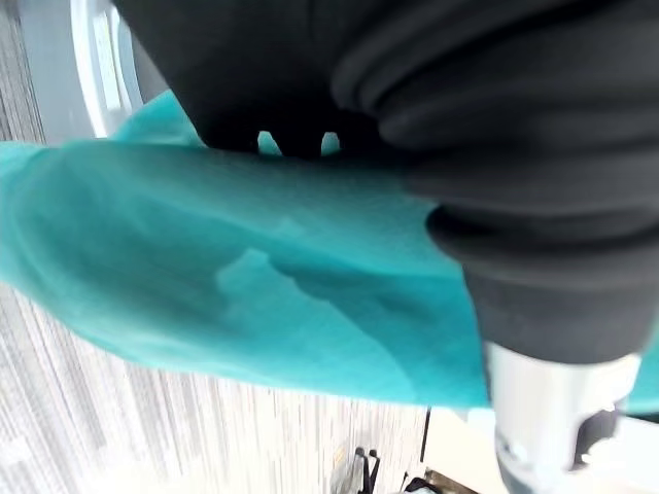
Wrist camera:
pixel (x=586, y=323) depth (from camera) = 2.6 inches
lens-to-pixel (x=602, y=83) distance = 1.8 inches
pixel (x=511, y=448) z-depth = 3.4 inches
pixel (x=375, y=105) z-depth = 2.5 inches
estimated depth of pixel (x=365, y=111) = 2.6 inches
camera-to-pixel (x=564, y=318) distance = 2.6 inches
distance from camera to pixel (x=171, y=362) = 4.5 inches
